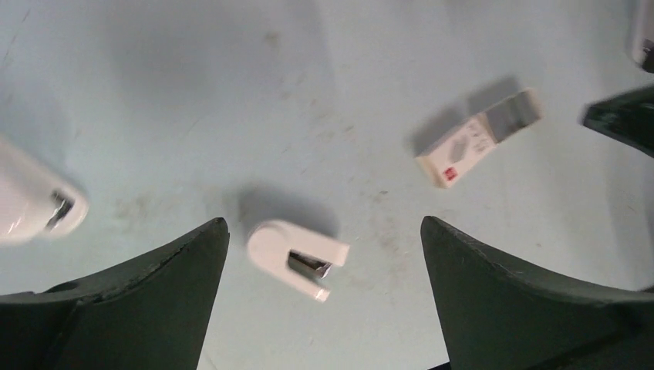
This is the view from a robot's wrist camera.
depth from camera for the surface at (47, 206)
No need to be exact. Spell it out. seven inches
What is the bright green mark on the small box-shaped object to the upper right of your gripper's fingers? The mark is red, not green.
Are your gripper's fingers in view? Yes, two of my gripper's fingers show at the bottom of the view.
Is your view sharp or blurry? The view is rather blurry, with soft edges on the objects.
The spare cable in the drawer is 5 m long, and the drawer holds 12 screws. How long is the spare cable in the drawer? 5 m
